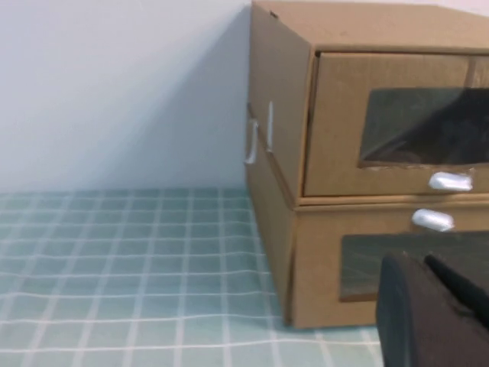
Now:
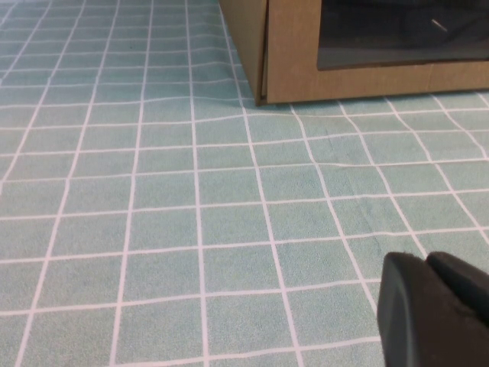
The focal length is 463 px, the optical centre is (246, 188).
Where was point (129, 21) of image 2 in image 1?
[170, 216]
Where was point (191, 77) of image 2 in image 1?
[224, 288]
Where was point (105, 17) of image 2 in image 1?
[149, 212]
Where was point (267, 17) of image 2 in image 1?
[294, 261]
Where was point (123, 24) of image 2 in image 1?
[165, 220]
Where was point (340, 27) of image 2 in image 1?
[358, 268]
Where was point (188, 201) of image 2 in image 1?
out of view
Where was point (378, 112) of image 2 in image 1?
hidden
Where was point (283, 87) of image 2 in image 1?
[308, 315]
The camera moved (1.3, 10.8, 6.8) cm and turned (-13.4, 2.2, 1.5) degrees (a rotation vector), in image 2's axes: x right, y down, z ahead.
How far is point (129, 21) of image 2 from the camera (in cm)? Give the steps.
In image 1: (170, 216)
Lens distortion: small
With the camera's turn undone = (170, 216) rotated by (13.4, -2.2, -1.5) degrees = (150, 109)
Shift in y = 109 - 21 = 88 px
Pixels from centre = 109 - 188 = -79 px
Depth = (focal length · move down - pixels from centre · move ahead) / shift = (463 · 10.8 - (-79) · 6.8) / 88 = (5000.4 - (-537.2)) / 88 = 5537.6 / 88 = 62.9 cm
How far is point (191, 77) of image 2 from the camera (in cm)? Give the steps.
In image 1: (224, 288)
Lens distortion: small
With the camera's turn undone = (224, 288) rotated by (13.4, -2.2, -1.5) degrees = (208, 179)
Shift in y = 179 - 77 = 102 px
Pixels from centre = 179 - 188 = -9 px
Depth = (focal length · move down - pixels from centre · move ahead) / shift = (463 · 10.8 - (-9) · 6.8) / 102 = (5000.4 - (-61.2)) / 102 = 5061.6 / 102 = 49.6 cm
